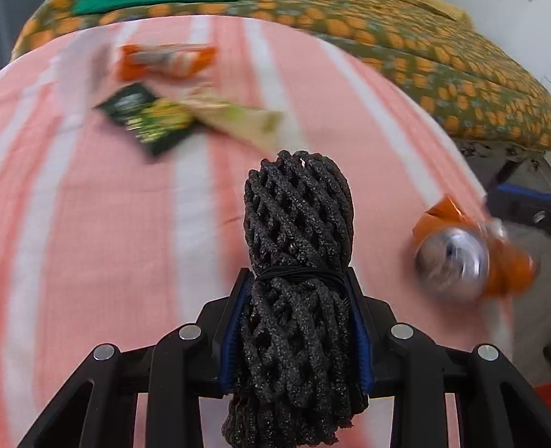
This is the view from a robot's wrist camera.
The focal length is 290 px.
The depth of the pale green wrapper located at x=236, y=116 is 8.0 inches.
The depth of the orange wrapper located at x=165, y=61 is 9.4 inches.
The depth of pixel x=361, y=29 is 18.8 inches.
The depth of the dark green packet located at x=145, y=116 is 7.8 inches.
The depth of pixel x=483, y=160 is 44.4 inches.
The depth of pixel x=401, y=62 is 19.5 inches.
